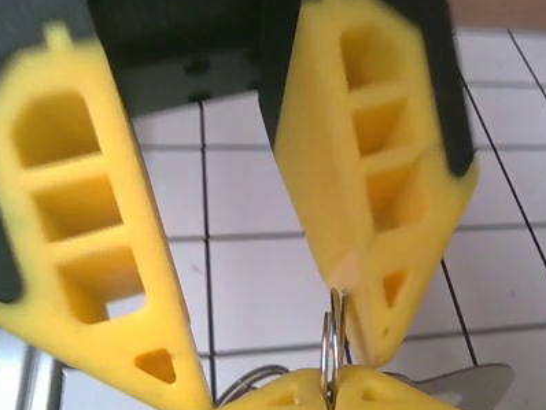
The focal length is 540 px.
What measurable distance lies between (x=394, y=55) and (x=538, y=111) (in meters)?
0.59

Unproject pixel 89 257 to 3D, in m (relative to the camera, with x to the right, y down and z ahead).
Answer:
(-0.027, 0.008, 0.082)

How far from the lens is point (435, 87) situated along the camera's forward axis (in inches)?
3.57

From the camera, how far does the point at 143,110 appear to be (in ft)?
0.45

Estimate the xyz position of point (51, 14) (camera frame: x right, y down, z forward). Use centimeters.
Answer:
(-3.2, -2.8, 8.2)

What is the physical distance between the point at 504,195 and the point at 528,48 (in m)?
0.27

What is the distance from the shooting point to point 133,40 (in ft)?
0.38

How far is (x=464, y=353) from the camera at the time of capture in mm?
413

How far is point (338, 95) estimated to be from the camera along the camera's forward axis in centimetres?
8.7

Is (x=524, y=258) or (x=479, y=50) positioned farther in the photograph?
(x=479, y=50)

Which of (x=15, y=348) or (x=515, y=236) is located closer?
(x=15, y=348)

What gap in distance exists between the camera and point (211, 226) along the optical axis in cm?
45.9

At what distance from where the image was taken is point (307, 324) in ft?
1.36

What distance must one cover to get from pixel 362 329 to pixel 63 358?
0.159 ft

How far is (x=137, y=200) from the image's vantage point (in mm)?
82

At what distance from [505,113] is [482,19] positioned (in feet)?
0.74

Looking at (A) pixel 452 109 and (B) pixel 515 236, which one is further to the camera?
(B) pixel 515 236

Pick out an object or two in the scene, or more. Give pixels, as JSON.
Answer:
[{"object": "keyring", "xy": [329, 342]}]
